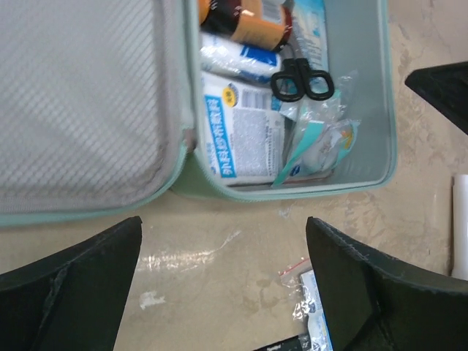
Q: which way to nudge the arm for the white gauze packet at (x=244, y=131), left or right
A: Right
Q: Forward gap along the gripper's axis between gripper tips and the white roll at (x=224, y=58) in cm? Write numbers in words.
A: Sixteen centimetres
Q: Along the approach axis only, how far from the fingertips to the white gauze packet at (x=244, y=131) in cm? Write numbers in words.
A: Twelve centimetres
Q: With a tolerance of 3 centimetres, is the gripper pointed at the white roll at (x=224, y=58)?
A: Yep
